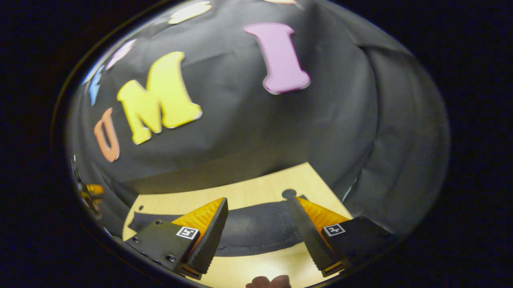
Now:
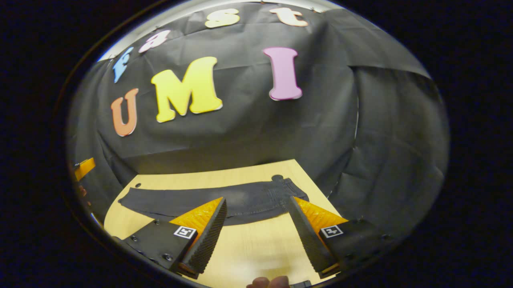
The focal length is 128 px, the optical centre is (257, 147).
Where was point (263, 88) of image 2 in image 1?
[253, 79]
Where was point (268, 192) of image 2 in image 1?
[278, 217]
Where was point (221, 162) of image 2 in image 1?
[218, 178]
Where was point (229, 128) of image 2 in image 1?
[217, 140]
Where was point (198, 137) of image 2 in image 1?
[184, 155]
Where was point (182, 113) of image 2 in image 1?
[157, 129]
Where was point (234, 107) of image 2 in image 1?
[217, 112]
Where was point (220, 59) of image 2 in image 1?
[188, 51]
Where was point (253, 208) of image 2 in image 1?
[262, 239]
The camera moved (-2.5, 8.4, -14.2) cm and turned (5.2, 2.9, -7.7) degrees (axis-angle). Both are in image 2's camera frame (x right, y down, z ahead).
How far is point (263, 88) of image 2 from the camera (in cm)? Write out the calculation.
Same point in image 1: (253, 79)
Lens distortion: too large to triangulate
Depth by eye ≈ 47.0 cm
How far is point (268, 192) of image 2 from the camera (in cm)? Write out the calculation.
Same point in image 1: (278, 217)
Lens distortion: too large to triangulate
Depth by eye ≈ 46.2 cm
